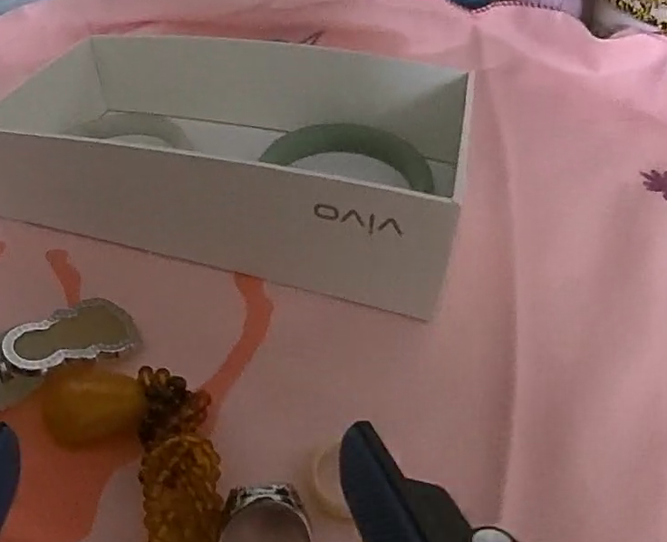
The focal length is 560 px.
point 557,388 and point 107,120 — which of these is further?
point 107,120

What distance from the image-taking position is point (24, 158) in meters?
0.178

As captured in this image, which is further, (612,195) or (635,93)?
(635,93)

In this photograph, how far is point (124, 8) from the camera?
0.991ft

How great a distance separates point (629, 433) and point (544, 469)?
0.034 meters

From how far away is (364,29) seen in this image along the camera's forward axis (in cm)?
31.6

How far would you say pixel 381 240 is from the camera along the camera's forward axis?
0.161 m

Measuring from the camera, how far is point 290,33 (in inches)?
12.37

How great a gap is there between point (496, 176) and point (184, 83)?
149mm

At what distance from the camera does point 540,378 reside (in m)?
0.163

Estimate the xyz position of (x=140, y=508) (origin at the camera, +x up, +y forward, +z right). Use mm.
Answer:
(-62, 127, -47)

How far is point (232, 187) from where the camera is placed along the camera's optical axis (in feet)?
0.535

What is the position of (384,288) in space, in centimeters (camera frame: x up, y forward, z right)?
(-0.5, 17.4, 1.6)

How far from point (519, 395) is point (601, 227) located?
9.8 cm

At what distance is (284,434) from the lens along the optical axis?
0.147 metres

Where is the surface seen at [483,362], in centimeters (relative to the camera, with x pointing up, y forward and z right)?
(-2.7, 16.6, 4.7)

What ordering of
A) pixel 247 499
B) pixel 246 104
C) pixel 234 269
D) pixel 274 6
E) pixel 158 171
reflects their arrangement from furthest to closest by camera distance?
pixel 274 6 > pixel 246 104 > pixel 234 269 > pixel 158 171 > pixel 247 499

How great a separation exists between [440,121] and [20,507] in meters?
0.206

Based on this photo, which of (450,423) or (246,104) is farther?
(246,104)

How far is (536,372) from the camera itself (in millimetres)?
164

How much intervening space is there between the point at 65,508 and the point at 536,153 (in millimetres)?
239

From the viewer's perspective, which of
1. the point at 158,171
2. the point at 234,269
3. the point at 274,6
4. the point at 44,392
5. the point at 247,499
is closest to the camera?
the point at 247,499

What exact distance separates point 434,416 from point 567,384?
47 mm
